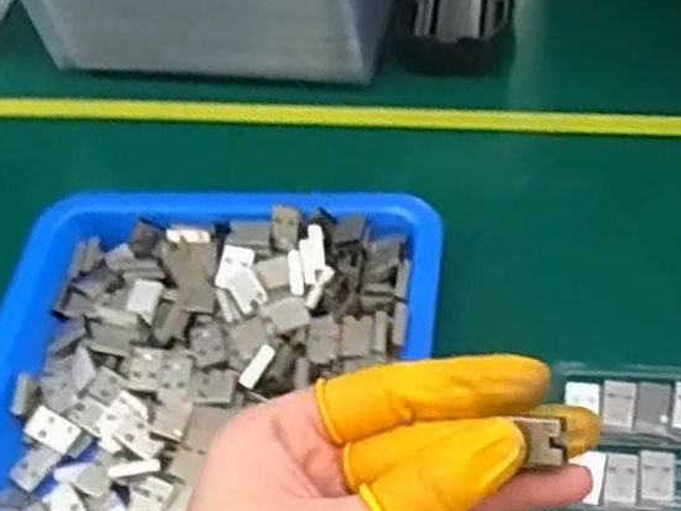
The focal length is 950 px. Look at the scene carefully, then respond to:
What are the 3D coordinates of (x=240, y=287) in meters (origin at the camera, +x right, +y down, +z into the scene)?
(-0.039, 0.013, 0.386)

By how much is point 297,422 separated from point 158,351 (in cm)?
13.8

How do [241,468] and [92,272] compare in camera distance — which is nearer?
[241,468]

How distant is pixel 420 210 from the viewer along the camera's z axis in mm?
383

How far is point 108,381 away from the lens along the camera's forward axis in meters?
0.368

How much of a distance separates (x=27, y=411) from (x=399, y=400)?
18.0 centimetres

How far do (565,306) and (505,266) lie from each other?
1.28 inches

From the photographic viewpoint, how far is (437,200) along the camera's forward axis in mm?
441

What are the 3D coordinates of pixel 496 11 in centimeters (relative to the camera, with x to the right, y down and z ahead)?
(7.9, -12.1, 48.5)

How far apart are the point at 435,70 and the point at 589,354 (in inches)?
6.38

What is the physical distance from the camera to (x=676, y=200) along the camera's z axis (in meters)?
0.406

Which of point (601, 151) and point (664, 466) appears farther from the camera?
point (601, 151)

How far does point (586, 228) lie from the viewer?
41.4 centimetres

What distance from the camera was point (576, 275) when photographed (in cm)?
41.1

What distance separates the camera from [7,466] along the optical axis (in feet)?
1.191

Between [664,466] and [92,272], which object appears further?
[92,272]

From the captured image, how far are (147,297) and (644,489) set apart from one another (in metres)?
0.207

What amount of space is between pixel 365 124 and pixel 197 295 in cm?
12.7

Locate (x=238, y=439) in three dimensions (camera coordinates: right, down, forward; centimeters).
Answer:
(-2.7, 4.9, 25.0)

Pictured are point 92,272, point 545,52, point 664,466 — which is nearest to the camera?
point 664,466

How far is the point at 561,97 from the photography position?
17.79 inches

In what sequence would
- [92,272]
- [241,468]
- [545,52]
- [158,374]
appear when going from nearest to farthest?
1. [241,468]
2. [158,374]
3. [92,272]
4. [545,52]

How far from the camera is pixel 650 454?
1.057 ft
